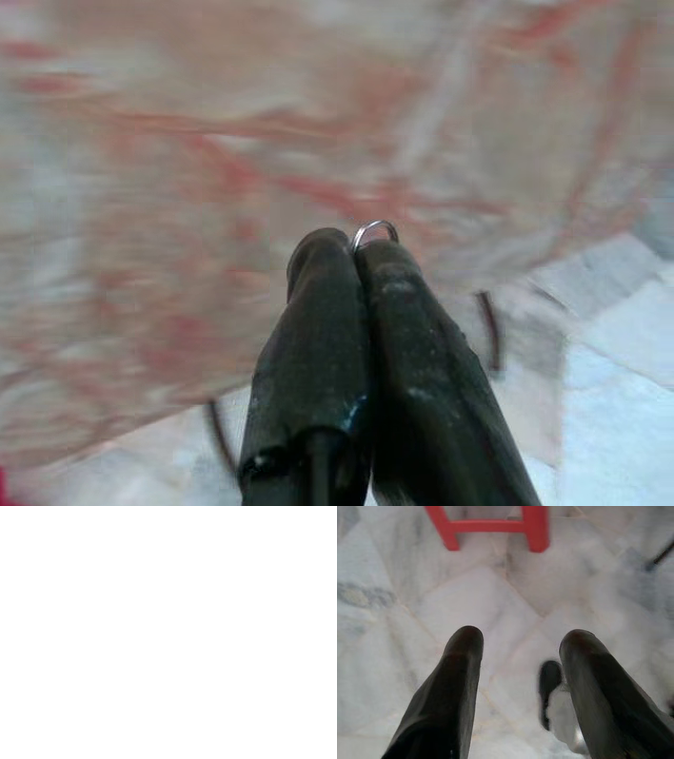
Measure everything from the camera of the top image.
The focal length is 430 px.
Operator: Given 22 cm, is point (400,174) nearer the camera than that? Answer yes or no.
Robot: no
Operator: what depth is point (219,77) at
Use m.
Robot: about 0.252 m
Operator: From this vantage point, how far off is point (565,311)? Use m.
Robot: about 0.851 m
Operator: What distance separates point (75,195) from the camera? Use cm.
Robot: about 27.5 cm
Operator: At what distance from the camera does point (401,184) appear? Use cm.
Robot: about 37.7 cm
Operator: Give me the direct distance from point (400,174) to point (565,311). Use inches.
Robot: about 26.0 in
